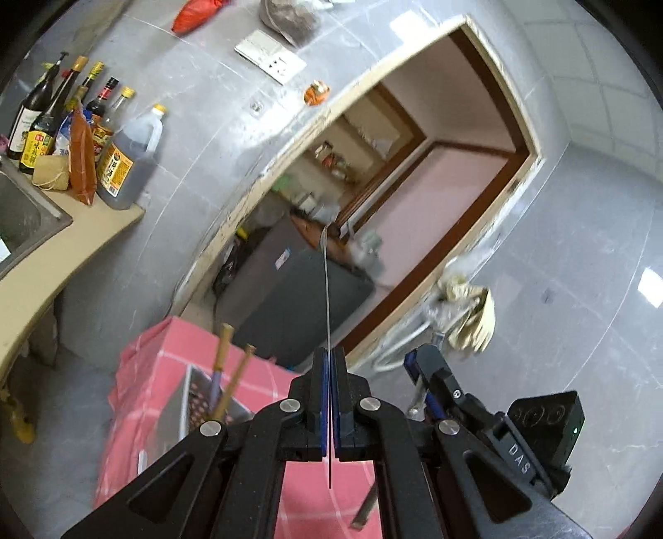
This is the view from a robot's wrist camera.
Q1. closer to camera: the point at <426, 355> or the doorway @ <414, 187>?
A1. point at <426, 355>

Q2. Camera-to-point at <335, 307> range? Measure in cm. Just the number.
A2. 135.6

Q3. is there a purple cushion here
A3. No.

